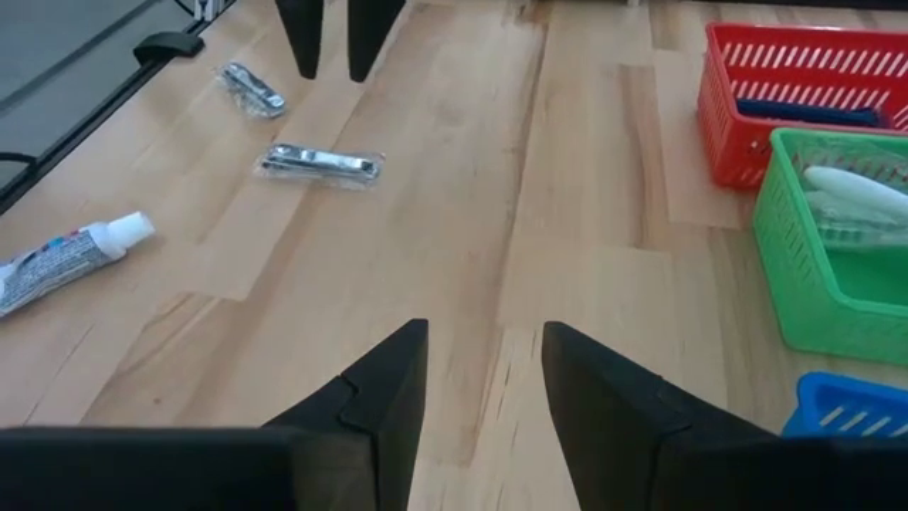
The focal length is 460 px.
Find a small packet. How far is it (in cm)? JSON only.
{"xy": [291, 162], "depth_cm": 31.3}
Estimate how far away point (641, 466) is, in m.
0.06
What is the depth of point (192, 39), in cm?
42.7
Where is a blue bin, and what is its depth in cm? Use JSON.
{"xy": [849, 406], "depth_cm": 15.9}
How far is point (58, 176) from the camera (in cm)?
32.2
